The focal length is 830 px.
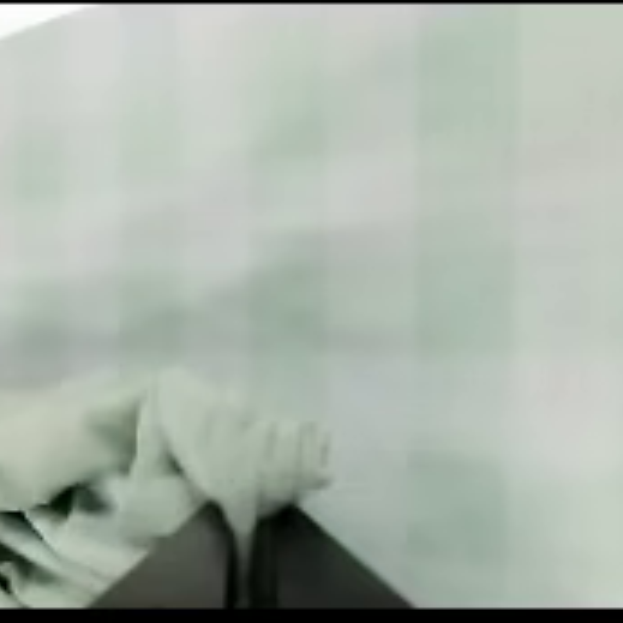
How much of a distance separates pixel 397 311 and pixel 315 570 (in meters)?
0.201

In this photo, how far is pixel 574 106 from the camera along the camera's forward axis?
29.6 cm

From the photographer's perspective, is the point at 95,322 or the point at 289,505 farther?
the point at 95,322

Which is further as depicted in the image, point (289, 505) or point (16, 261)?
point (16, 261)

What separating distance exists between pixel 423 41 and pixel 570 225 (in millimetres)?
89

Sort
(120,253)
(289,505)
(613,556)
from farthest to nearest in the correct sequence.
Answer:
1. (120,253)
2. (613,556)
3. (289,505)

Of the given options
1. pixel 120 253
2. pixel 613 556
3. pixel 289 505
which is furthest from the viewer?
pixel 120 253

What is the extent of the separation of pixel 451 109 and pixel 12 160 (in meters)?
0.246

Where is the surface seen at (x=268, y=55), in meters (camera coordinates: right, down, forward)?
(-0.019, -0.108, 0.355)

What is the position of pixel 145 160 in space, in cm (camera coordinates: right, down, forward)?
(-7.9, -7.3, 39.4)

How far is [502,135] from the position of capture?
0.310m

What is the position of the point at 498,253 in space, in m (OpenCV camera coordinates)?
(0.069, -0.021, 0.315)

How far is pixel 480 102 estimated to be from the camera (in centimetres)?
31.2

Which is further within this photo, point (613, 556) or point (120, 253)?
point (120, 253)

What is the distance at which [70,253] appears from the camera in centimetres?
42.3

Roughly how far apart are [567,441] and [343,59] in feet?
0.559

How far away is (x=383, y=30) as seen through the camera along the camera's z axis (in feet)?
1.079

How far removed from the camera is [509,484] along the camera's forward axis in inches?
12.50

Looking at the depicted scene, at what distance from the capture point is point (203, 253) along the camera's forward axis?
0.381m

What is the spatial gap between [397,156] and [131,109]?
0.463ft

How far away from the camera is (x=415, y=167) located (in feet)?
1.075

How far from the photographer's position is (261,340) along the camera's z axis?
0.368m

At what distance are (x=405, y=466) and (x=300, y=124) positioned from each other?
14.8 cm
